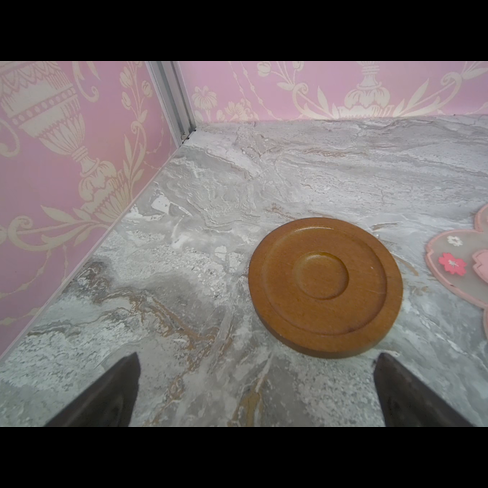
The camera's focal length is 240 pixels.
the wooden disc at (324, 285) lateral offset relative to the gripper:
right: 53 millimetres
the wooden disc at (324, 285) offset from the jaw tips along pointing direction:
83 millimetres
